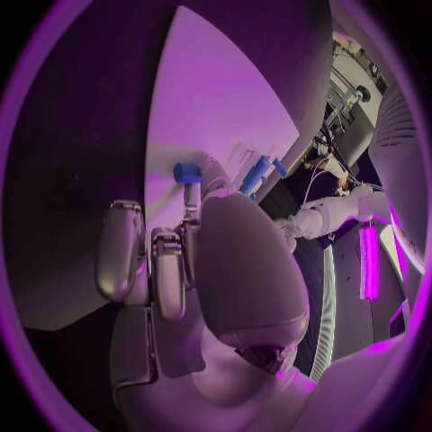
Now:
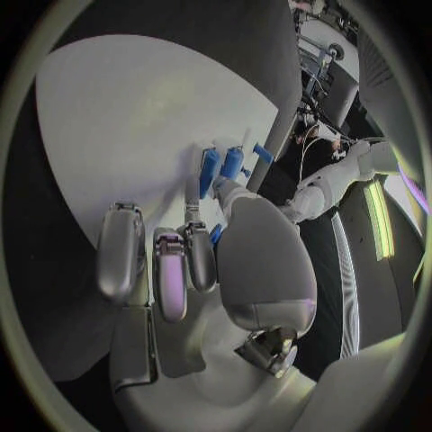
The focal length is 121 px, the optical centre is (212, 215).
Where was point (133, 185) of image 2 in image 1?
[194, 156]
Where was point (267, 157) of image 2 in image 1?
[283, 171]
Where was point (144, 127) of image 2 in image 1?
[218, 116]
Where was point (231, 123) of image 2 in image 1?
[265, 136]
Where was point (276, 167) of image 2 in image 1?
[283, 185]
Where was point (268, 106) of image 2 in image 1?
[291, 127]
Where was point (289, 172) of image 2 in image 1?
[293, 193]
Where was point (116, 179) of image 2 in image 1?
[186, 145]
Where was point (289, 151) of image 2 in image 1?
[297, 173]
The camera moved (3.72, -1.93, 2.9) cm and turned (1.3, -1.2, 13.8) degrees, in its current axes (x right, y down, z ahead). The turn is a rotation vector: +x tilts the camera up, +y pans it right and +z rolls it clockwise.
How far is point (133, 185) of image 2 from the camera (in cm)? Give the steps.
In image 1: (194, 156)
Lens distortion: too large to triangulate
Estimated depth ≈ 8.3 cm
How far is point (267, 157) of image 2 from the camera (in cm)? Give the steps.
In image 1: (283, 171)
Lens distortion: too large to triangulate
Estimated depth ≈ 21.9 cm
